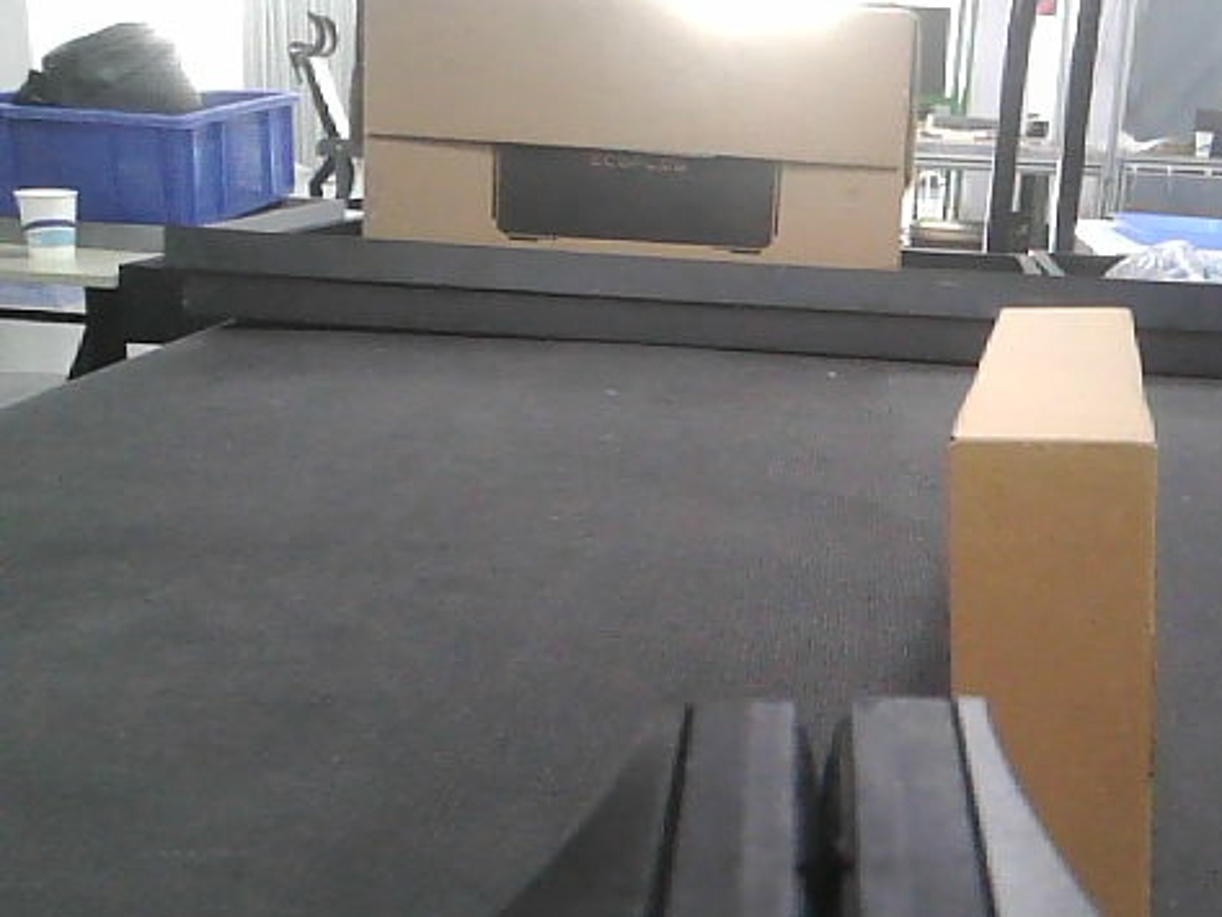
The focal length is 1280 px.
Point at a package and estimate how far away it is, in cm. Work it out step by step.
Position in the image: (1052, 582)
Edge pixels: (952, 631), (1156, 631)
Apparent size = 1156 − 952 = 204 px
Actual size ≈ 5.3 cm
Distance from the camera = focal length × actual size ÷ apparent size = 1280 × 5.3 ÷ 204 = 33.3 cm
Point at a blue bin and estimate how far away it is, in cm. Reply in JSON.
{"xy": [156, 145], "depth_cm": 171.7}
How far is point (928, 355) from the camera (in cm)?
110.7
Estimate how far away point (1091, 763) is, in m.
0.35
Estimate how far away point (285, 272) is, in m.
1.12
